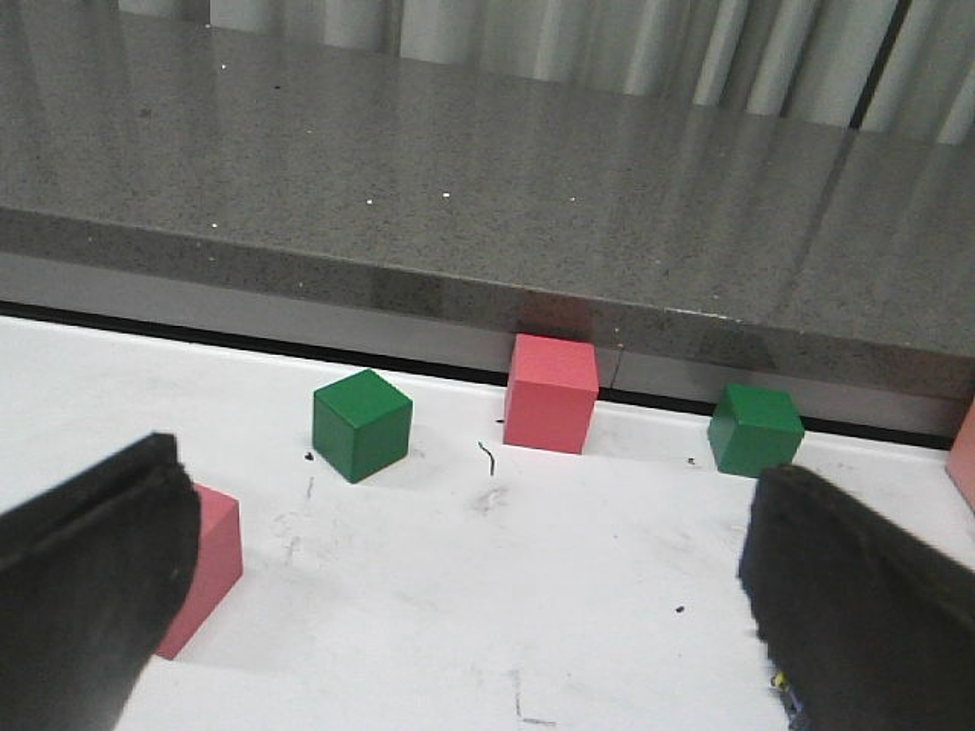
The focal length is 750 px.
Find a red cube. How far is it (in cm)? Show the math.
Position in the image: (215, 556)
Edges: (194, 635), (224, 493)
Apparent size = √((224 − 194)² + (635 − 493)²) = 145 px
Physical size ≈ 7.3 cm
Distance from the camera = focal length × physical size ÷ apparent size = 750 × 7.3 ÷ 145 = 37.8 cm
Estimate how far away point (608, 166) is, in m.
0.80
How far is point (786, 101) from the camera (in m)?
1.12
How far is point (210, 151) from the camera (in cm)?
68.1
